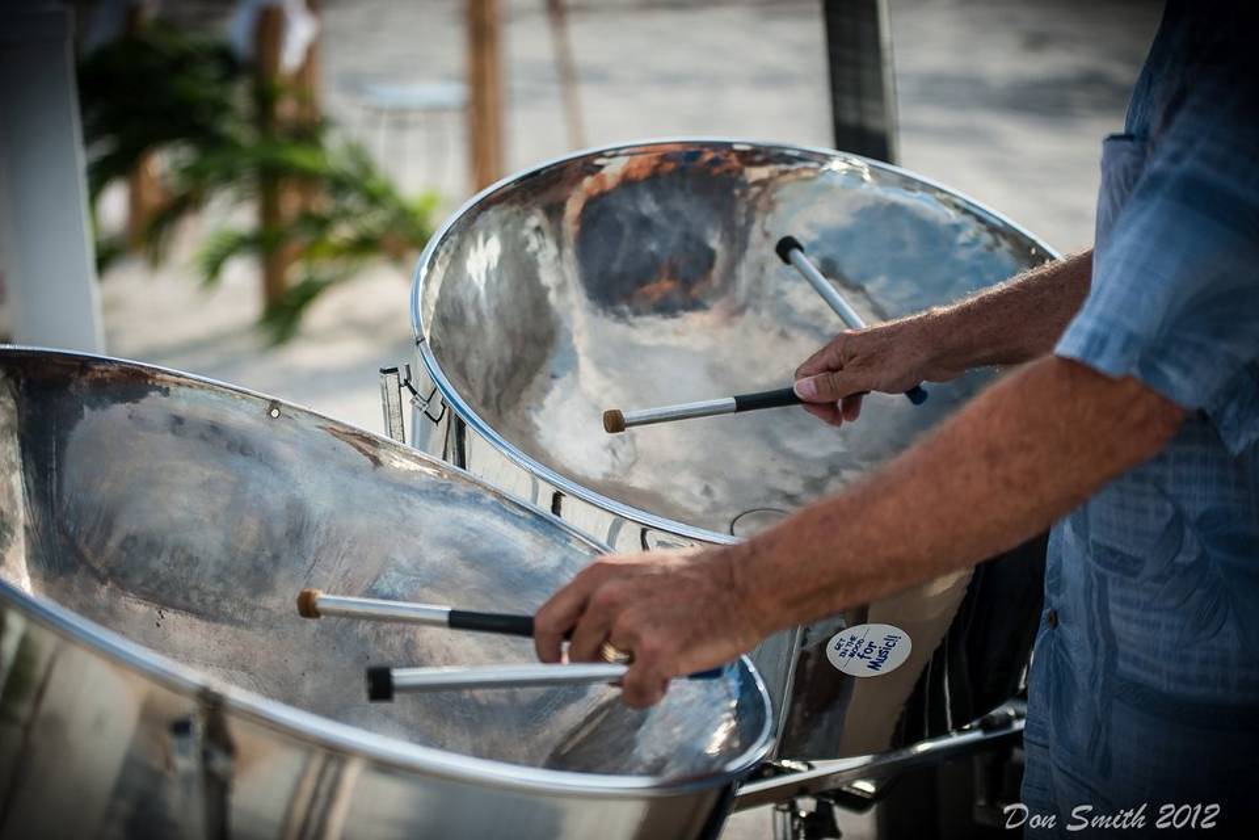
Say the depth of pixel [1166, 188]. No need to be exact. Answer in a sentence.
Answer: Pixel [1166, 188] appears at a camera distance of 4ft.
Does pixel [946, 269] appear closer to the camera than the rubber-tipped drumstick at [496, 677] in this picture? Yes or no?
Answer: No.
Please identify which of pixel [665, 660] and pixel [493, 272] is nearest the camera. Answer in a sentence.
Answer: Comparing pixel [665, 660] with pixel [493, 272], the nearer to the camera is pixel [665, 660].
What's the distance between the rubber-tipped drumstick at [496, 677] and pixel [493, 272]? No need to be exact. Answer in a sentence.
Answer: The straight-line distance between the rubber-tipped drumstick at [496, 677] and pixel [493, 272] is 2ft.
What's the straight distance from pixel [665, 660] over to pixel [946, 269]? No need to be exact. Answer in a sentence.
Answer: The direct distance between pixel [665, 660] and pixel [946, 269] works out to 3ft.
